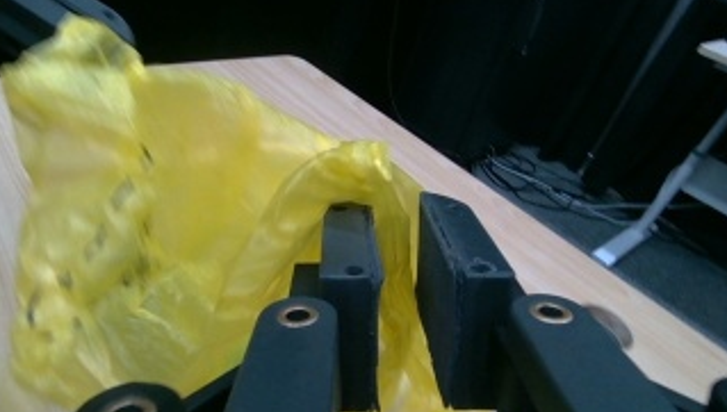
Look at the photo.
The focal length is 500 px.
What's the range from the camera to the spot at (92,42), in metres? Answer in JSON.
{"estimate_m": 0.14}

Is the spot at (684,303) nearer to the camera than the spot at (655,146), or the other way round? Answer in JSON.
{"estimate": "spot at (684,303)"}

Can you estimate how far the spot at (440,19) is from the spot at (92,42), in metres? Answer in JSON.
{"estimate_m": 1.59}

What depth does the camera see the spot at (509,142) at, in metres? Answer in JSON.
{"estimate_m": 2.16}

Tell me how far into the scene the spot at (463,246) sits, measured from the camera. Answer in metres. Answer in JSON.
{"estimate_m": 0.09}

i need the depth for the spot at (440,19)
Answer in metres. Answer in JSON.
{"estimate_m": 1.59}

Give me the range from the camera to the spot at (566,153). Answer in metres. Answer in JSON.
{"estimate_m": 2.25}

